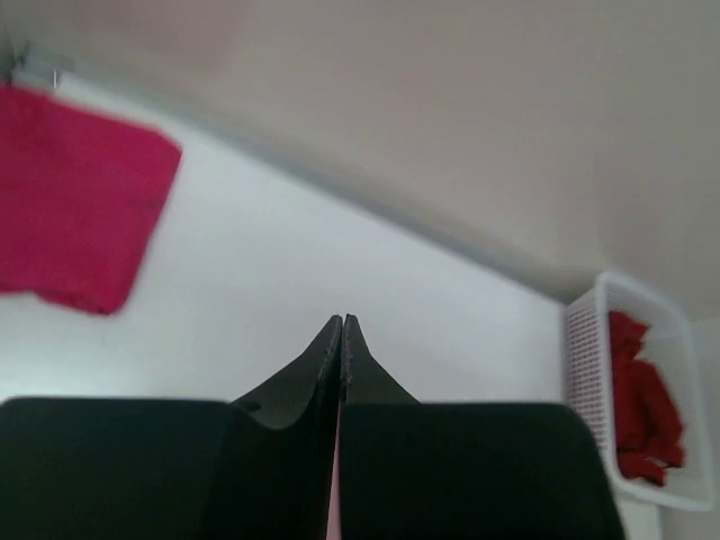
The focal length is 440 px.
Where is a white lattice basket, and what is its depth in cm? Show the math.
Position in the image: (587, 349)
Edges: (611, 272), (654, 506)
Size in the image = √((654 − 611)² + (506 − 272)²) = 238 px
Real size ≈ 36.4 cm
Depth = focal length × real size ÷ size in the image = 440 × 36.4 ÷ 238 = 67.3 cm
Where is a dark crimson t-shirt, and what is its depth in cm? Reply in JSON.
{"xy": [644, 399], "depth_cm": 78.4}
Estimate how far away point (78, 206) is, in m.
0.466
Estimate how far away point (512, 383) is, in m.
0.731
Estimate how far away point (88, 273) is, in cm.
44.9
